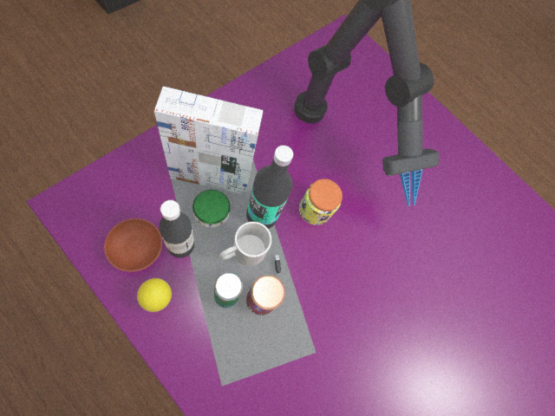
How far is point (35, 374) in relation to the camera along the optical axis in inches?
57.20

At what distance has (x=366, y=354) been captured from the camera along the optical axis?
0.821 meters

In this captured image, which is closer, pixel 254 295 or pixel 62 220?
pixel 254 295

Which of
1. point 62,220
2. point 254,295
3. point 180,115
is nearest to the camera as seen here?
point 180,115

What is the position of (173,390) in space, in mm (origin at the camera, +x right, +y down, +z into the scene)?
(-204, 360, 736)

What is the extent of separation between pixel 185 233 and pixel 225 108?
0.242 m

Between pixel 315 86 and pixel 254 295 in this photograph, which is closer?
pixel 254 295

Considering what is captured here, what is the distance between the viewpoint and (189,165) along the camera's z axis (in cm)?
81.5

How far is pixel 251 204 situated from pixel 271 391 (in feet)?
1.267

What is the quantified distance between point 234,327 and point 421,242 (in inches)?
19.94

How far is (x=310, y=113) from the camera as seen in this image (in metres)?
0.984

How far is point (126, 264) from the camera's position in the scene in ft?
2.617

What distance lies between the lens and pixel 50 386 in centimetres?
144.7

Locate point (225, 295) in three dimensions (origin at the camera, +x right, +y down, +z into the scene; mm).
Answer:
(-95, 162, 686)

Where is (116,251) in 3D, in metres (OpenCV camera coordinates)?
(-0.347, 0.095, 0.806)

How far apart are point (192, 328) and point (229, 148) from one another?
381 mm

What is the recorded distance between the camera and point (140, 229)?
0.831 meters

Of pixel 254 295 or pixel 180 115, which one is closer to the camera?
pixel 180 115

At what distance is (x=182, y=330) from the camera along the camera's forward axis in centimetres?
77.8

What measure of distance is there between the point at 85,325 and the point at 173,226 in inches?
45.51

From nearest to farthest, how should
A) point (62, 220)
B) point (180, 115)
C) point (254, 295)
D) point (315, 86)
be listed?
1. point (180, 115)
2. point (254, 295)
3. point (62, 220)
4. point (315, 86)

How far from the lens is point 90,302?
5.172ft

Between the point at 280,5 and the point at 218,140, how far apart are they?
203.5 centimetres
